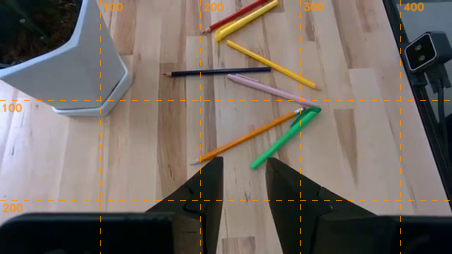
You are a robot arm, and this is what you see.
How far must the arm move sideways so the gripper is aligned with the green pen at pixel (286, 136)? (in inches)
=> right by 3.0 inches
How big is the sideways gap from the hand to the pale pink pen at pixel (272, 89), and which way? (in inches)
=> right by 2.3 inches
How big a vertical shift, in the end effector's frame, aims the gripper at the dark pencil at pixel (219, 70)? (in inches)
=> up by 0.7 inches
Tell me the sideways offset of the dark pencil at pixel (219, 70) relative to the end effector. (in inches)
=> left by 0.9 inches
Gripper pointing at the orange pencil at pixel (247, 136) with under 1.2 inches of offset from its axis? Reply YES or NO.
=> NO
